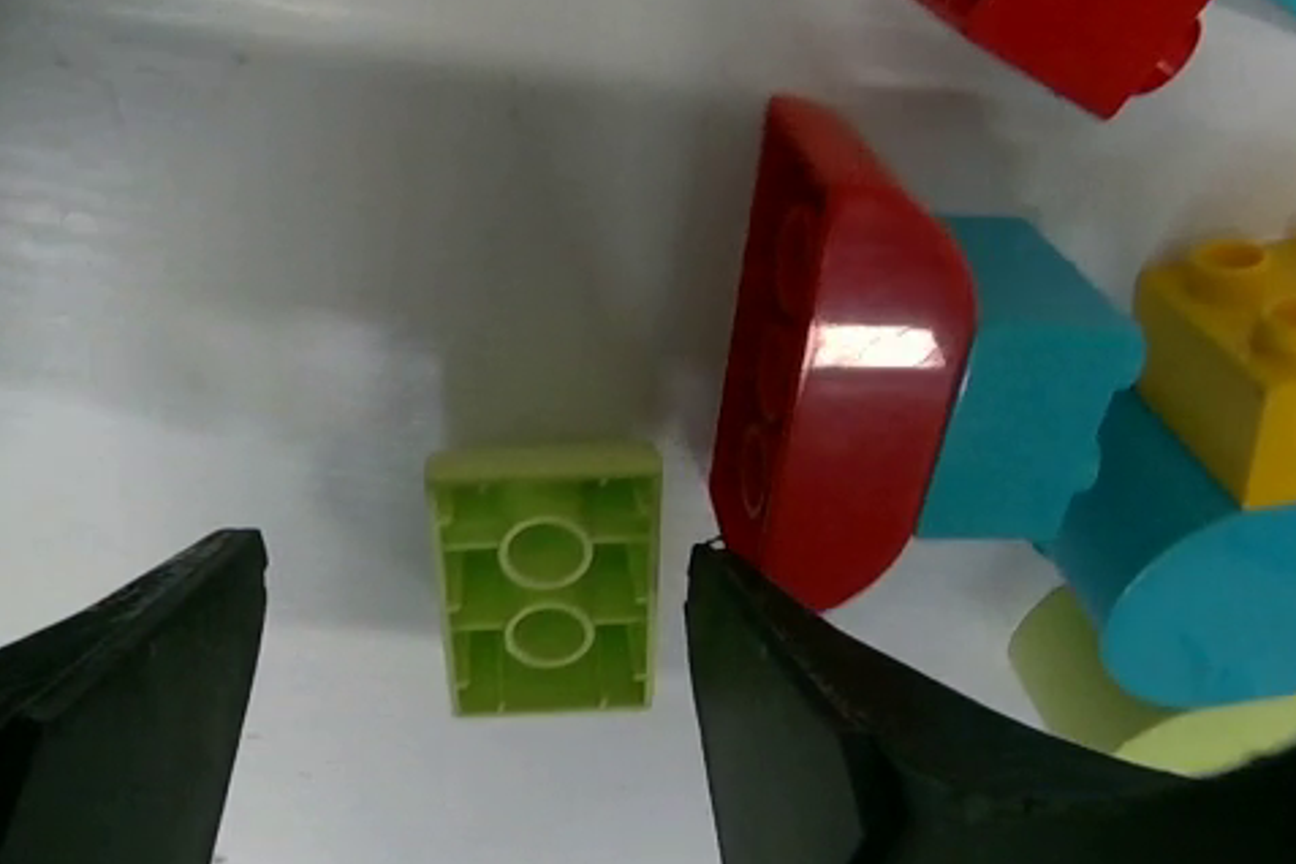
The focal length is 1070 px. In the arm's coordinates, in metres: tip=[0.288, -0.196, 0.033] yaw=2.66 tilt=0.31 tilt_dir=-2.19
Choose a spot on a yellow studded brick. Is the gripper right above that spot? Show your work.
Yellow studded brick: at (1272, 340)
Going straight down, the gripper lands at: (467, 560)
Error right in the image ≈ 0.099 m
Error up in the image ≈ 0.036 m
Image right, in the arm's axes = (cos(yaw), sin(yaw)) = (cos(2.66), sin(2.66)) = (-0.886, 0.463)
Image up, in the arm's axes = (-sin(yaw), cos(yaw)) = (-0.463, -0.886)
Move = error right × image right + error up × image up = 0.099 × (-0.886, 0.463) + 0.036 × (-0.463, -0.886) = (-0.104, 0.014) m
Target = tip + move = (0.288, -0.196) + (-0.104, 0.014) = (0.184, -0.182) m
Distance to move = √((-0.104)² + 0.014²) = 0.105 m
Lined up (within 0.02 m)? 0.105 ≥ 0.02, so no
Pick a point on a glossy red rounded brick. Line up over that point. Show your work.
Glossy red rounded brick: at (838, 354)
Going straight down, the gripper lands at: (467, 560)
Error right in the image ≈ 0.043 m
Error up in the image ≈ 0.038 m
Image right, in the arm's axes = (cos(yaw), sin(yaw)) = (cos(2.66), sin(2.66)) = (-0.886, 0.463)
Image up, in the arm's axes = (-sin(yaw), cos(yaw)) = (-0.463, -0.886)
Move = error right × image right + error up × image up = 0.043 × (-0.886, 0.463) + 0.038 × (-0.463, -0.886) = (-0.056, -0.014) m
Target = tip + move = (0.288, -0.196) + (-0.056, -0.014) = (0.232, -0.210) m
Distance to move = √((-0.056)² + (-0.014)²) = 0.058 m
Lined up before the move (within 0.02 m)? 0.058 ≥ 0.02, so no
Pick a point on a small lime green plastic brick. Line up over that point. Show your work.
Small lime green plastic brick: at (547, 580)
Going straight down, the gripper lands at: (467, 560)
Error right in the image ≈ 0.012 m
Error up in the image ≈ -0.004 m
Image right, in the arm's axes = (cos(yaw), sin(yaw)) = (cos(2.66), sin(2.66)) = (-0.886, 0.463)
Image up, in the arm's axes = (-sin(yaw), cos(yaw)) = (-0.463, -0.886)
Move = error right × image right + error up × image up = 0.012 × (-0.886, 0.463) + (-0.004) × (-0.463, -0.886) = (-0.009, 0.009) m
Target = tip + move = (0.288, -0.196) + (-0.009, 0.009) = (0.279, -0.187) m
Distance to move = √((-0.009)² + 0.009²) = 0.013 m
Lined up before the move (within 0.02 m)? 0.013 < 0.02, so yes
